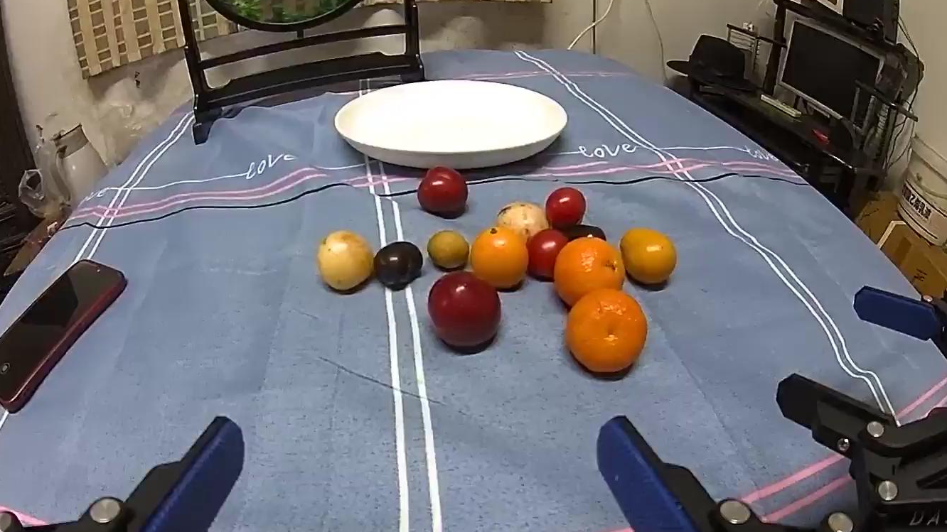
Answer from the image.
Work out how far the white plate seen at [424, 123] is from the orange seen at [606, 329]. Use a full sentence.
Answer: The estimated distance from the orange seen at [606, 329] to the white plate seen at [424, 123] is 36.8 cm.
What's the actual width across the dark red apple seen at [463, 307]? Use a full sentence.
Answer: The dark red apple seen at [463, 307] is roughly 3.8 cm across.
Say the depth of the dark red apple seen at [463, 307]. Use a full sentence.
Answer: The z-distance from the camera to the dark red apple seen at [463, 307] is 22.5 cm.
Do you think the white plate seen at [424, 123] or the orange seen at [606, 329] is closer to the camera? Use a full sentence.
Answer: Between the orange seen at [606, 329] and the white plate seen at [424, 123], the nearer to the camera turns out to be the orange.
